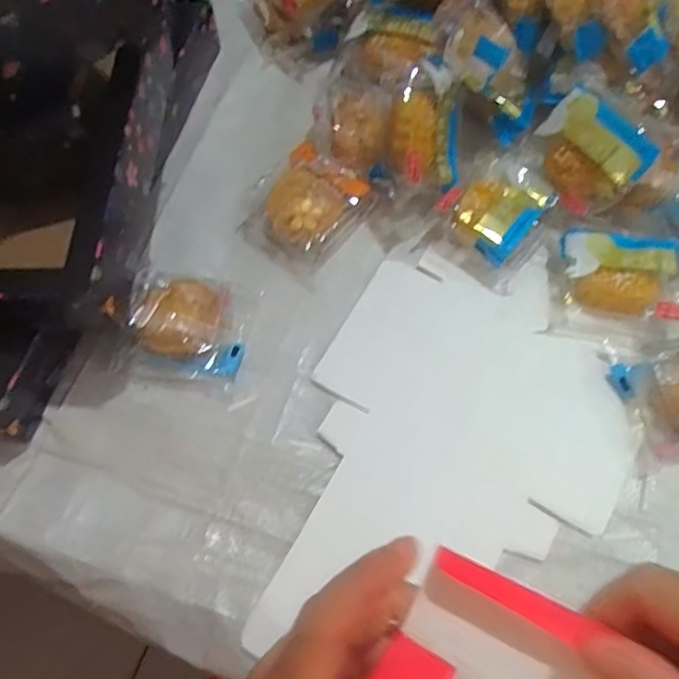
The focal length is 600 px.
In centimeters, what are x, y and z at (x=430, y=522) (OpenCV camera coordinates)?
(6.6, 13.3, 43.5)

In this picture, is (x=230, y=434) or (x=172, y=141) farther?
(x=172, y=141)

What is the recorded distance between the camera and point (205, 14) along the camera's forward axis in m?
0.55

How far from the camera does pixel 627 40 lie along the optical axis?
46.6 cm

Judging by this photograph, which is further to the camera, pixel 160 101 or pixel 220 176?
pixel 220 176

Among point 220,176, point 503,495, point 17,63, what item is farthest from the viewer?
point 220,176

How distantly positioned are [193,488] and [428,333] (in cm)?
21.8

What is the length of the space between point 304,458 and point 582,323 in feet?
0.80

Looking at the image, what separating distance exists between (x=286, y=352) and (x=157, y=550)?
0.17 meters

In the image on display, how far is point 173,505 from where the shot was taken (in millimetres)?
444

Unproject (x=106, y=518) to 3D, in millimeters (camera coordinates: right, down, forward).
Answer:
(-170, 131, 439)

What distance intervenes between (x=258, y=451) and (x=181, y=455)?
60 mm

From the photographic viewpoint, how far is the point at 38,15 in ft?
1.13

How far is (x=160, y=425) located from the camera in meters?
0.47

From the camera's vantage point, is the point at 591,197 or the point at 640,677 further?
the point at 591,197

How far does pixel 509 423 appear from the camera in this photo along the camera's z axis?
457 millimetres

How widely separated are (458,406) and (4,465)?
351 mm

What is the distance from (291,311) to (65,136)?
0.677 ft

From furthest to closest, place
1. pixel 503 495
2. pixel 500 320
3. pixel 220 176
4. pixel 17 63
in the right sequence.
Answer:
pixel 220 176 > pixel 500 320 > pixel 503 495 > pixel 17 63

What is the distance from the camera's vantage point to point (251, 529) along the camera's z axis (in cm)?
43.6

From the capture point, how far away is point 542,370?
1.543ft

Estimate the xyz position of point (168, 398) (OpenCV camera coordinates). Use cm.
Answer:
(-13.6, 4.6, 47.6)

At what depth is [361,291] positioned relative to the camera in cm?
50.5
